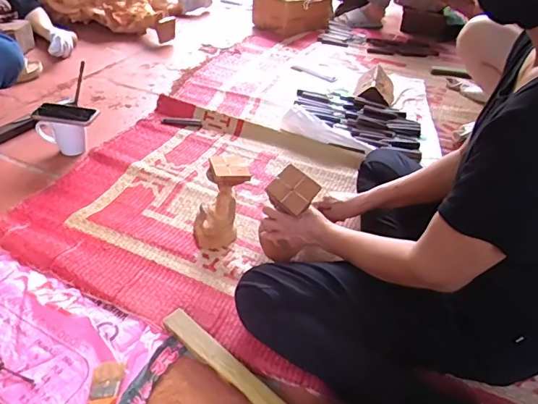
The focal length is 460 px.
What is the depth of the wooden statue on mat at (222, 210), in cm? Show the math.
Endpoints: (233, 155), (210, 250)
Physical span ≈ 20.1 cm
Span in the image = sqrt((233 - 210)^2 + (250 - 155)^2) = 98 px
Distance = focal length * physical span / span in the image = 460 * 20.1 / 98 = 94.3 cm
